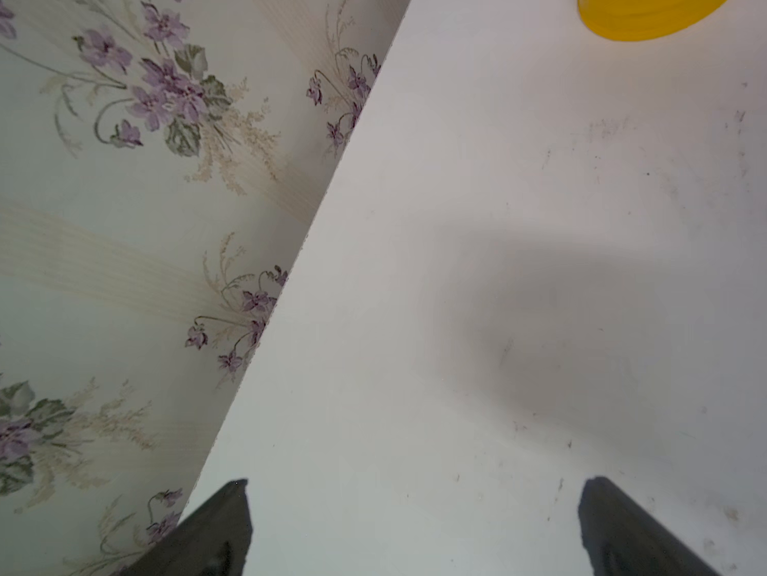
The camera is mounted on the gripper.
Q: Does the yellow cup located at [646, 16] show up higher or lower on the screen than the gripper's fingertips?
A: Higher.
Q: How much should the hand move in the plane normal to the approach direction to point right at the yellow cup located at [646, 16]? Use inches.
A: 5.2in right and 5.3in up.
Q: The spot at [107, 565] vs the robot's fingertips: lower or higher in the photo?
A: Lower.
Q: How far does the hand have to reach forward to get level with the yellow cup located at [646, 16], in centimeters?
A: About 18.8cm.
